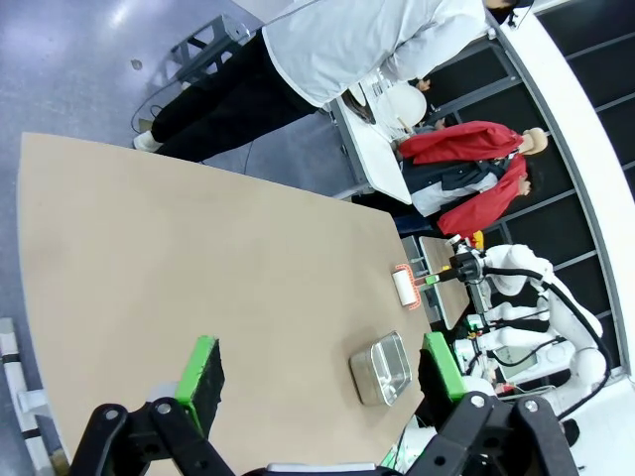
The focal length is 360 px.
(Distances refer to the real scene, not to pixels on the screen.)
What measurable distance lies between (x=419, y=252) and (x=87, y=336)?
2.042 metres

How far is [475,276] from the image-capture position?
1.023m

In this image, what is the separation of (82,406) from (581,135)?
4805mm

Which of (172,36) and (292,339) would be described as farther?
(172,36)

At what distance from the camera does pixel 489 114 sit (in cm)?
402.9

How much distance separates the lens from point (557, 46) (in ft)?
11.380

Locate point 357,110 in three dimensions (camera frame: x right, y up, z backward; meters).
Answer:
(0.181, 0.583, -1.497)

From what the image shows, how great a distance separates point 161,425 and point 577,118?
4845 mm

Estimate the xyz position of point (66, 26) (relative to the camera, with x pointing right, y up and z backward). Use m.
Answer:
(-1.222, 1.066, -1.221)

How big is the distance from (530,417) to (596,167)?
15.203 ft

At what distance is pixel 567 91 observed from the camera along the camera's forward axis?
11.185 ft

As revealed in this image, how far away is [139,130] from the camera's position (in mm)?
1498

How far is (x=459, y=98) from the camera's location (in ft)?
13.719

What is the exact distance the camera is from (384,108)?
1811mm

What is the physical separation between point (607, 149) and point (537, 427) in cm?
474.7

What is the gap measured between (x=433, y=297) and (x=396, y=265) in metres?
0.975

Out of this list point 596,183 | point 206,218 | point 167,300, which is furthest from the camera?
point 596,183

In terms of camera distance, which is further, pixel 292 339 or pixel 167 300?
pixel 292 339

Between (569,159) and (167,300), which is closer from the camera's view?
(167,300)

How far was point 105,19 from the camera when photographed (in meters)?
1.456

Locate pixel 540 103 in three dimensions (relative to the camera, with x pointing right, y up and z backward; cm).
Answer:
(278.4, 174.4, -363.9)

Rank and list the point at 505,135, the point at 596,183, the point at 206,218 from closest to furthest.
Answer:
1. the point at 206,218
2. the point at 505,135
3. the point at 596,183

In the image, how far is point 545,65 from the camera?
11.558ft
